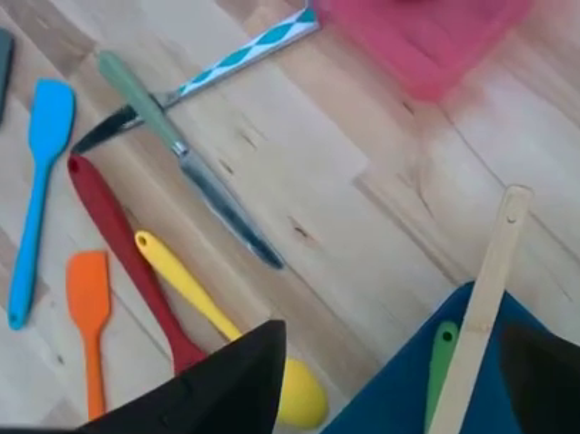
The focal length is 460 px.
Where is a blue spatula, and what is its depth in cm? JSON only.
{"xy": [54, 97], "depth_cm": 37.6}
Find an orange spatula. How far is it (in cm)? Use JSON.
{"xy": [86, 271], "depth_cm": 37.3}
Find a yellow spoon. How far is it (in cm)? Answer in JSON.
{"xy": [304, 403], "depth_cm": 33.7}
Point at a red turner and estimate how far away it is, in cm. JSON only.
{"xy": [96, 194], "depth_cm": 36.1}
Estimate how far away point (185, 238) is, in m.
0.359
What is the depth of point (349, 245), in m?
0.336
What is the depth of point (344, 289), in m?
0.337
